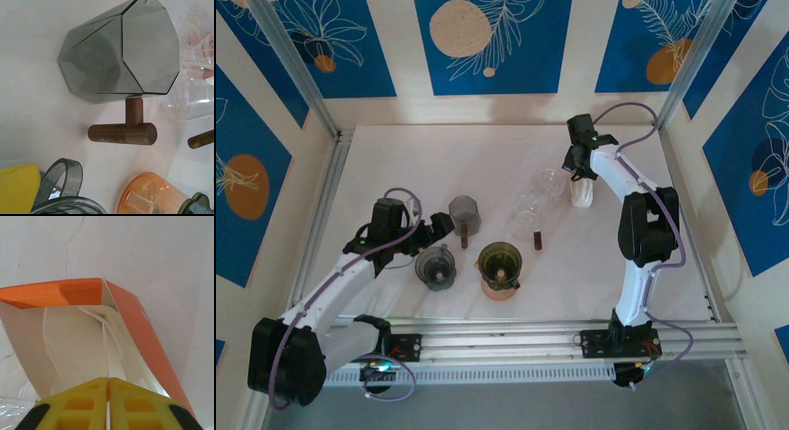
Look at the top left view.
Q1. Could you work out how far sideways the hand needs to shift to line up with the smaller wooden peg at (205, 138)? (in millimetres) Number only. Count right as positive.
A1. 139

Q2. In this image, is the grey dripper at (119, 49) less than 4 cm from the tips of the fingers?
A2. no

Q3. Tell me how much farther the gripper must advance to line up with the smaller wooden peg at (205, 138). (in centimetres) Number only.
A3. 18.2

